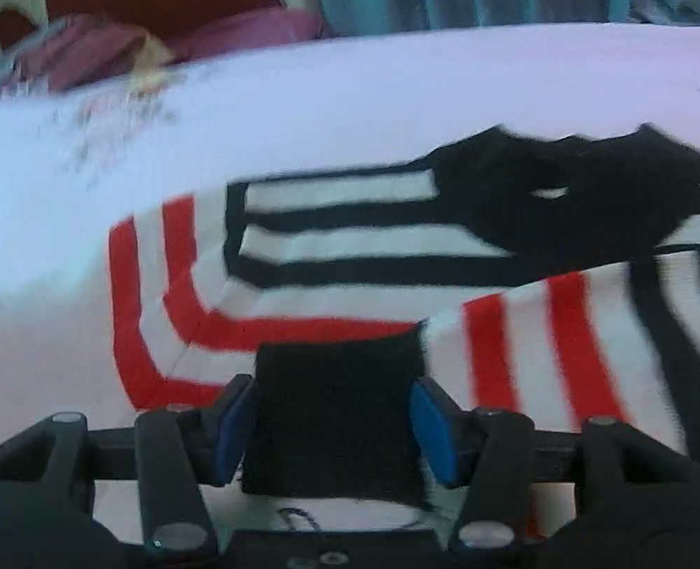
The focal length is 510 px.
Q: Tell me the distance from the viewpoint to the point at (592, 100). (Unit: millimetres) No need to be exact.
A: 300
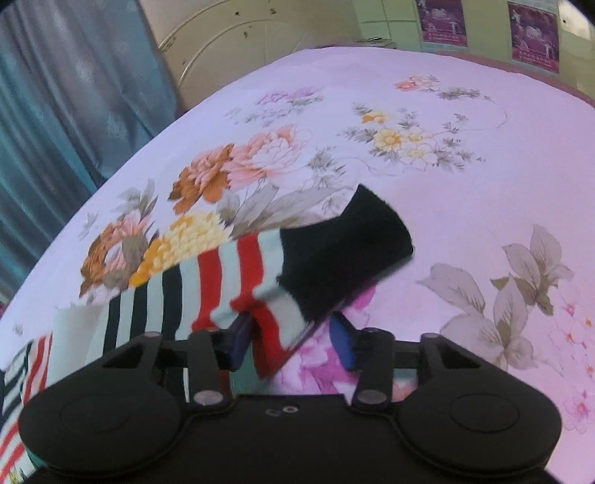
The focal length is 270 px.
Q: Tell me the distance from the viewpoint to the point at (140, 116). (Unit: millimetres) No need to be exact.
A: 1093
